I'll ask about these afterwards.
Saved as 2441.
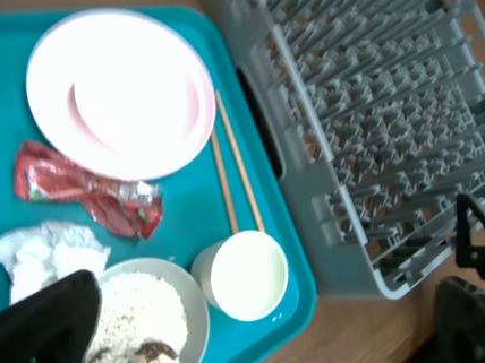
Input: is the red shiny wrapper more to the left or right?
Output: left
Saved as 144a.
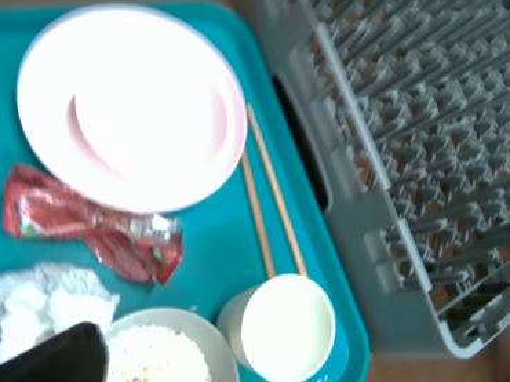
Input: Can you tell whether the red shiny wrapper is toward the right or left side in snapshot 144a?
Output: left
